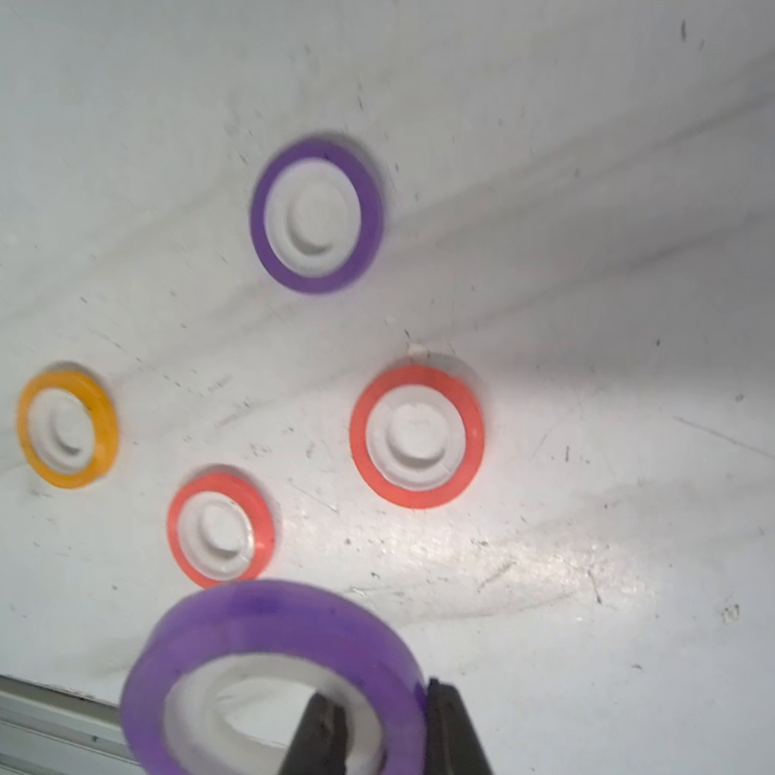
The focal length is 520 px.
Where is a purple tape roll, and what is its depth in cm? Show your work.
Location: (314, 148)
Edges: (254, 247), (377, 186)
Apparent span = √((377 − 254)² + (247 − 186)²) = 137 px
Actual span ≈ 5.5 cm
Depth = focal length × actual span / apparent span = 520 × 5.5 / 137 = 20.9 cm
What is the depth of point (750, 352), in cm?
17.5
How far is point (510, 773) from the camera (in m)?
0.222
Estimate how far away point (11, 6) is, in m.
0.223
